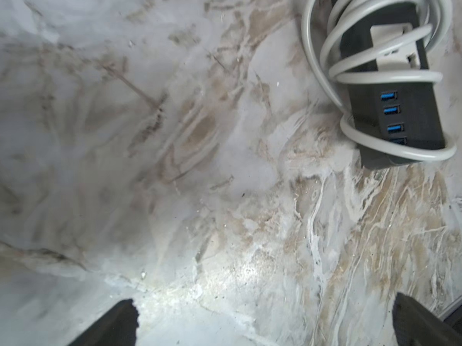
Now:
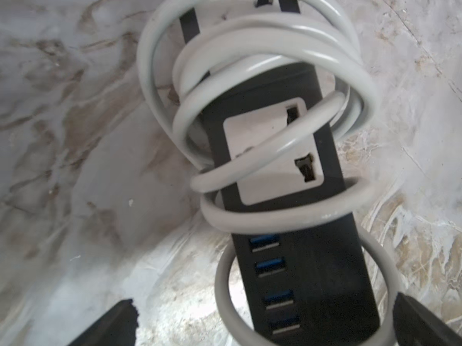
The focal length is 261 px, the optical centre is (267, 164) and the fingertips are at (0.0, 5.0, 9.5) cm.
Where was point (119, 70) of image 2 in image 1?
out of view
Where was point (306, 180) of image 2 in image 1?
[411, 66]
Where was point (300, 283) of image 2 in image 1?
[408, 120]
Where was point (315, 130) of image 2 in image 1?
[417, 39]
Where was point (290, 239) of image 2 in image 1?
[402, 96]
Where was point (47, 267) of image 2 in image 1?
[231, 110]
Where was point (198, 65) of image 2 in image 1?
out of view
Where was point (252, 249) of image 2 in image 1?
[381, 100]
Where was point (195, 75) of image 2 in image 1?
out of view
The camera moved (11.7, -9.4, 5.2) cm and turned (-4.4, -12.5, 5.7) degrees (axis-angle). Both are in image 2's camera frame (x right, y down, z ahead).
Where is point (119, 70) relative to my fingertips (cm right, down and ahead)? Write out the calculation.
Same point in image 1: out of view, so can't triangulate
Depth ≈ 13.4 cm
Right of the camera ≈ -7.6 cm
Down from the camera ≈ -4.5 cm
From the fingertips = (right, down, depth) − fingertips = (-7.6, -4.5, 13.4) − (0.0, 5.0, 9.5) = (-7.6, -9.5, 3.9) cm
Between the fingers? no
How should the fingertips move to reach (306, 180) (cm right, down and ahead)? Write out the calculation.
Same point in image 1: (411, 66)
Lens distortion: small
With the camera's turn undone = (411, 66) rotated by (4.4, 12.5, -5.7) degrees = (490, 3)
Parallax in x = 490 − 306 = 184 px
Pixels from centre = 490 − 267 = 223 px
Depth = (focal length × move right − pixels from centre × move ahead) / parallax = (261 × 11.7 − 223 × 5.2) / 184 = (3053.7 − 1159.6) / 184 = 1894.1 / 184 = 10.3 cm
Right of the camera = (x − centre x) × depth / focal length = (306 − 267) × 10.3 / 261 = 1.5 cm
Down from the camera = (y − centre y) × depth / focal length = (180 − 164) × 10.3 / 261 = 0.6 cm
From the fingertips = (right, down, depth) − fingertips = (1.5, 0.6, 10.3) − (0.0, 5.0, 9.5) = (1.5, -4.4, 0.8) cm
Between the fingers? no
